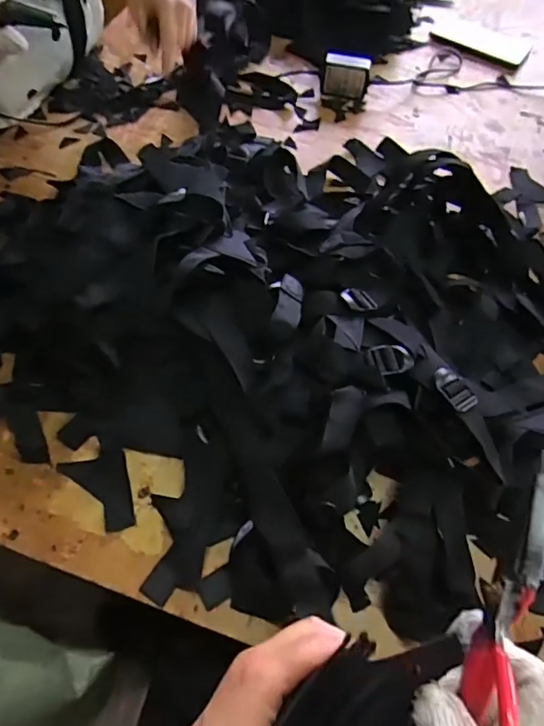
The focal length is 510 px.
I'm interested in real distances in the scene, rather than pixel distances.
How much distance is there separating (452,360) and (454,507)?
0.148m

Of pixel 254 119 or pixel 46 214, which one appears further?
pixel 254 119

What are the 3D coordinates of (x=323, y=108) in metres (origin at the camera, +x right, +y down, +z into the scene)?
(0.077, -0.383, 0.773)

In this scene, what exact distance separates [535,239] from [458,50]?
42.0 cm

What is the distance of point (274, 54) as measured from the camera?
0.834 meters

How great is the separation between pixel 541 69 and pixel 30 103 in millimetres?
790

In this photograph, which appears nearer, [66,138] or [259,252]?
[259,252]

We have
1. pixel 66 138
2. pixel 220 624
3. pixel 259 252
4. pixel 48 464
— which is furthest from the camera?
pixel 66 138

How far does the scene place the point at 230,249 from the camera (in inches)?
20.81

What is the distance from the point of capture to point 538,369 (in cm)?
50.6

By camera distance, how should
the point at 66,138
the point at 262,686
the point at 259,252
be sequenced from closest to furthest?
the point at 262,686
the point at 259,252
the point at 66,138

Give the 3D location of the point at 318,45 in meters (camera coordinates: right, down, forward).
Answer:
(0.075, -0.509, 0.823)

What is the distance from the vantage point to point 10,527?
1.501ft

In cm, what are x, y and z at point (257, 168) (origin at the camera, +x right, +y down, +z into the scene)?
(-1.8, -24.6, 64.8)

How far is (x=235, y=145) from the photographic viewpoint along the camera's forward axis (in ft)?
2.241

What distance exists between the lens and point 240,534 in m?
0.428

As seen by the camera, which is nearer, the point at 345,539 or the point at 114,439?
the point at 345,539

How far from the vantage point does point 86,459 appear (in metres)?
0.487

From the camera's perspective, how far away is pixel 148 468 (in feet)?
1.602

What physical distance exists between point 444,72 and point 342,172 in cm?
31.0

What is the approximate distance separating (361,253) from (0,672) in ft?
1.723

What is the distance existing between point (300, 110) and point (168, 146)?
0.669 feet

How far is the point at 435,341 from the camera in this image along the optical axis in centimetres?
51.5
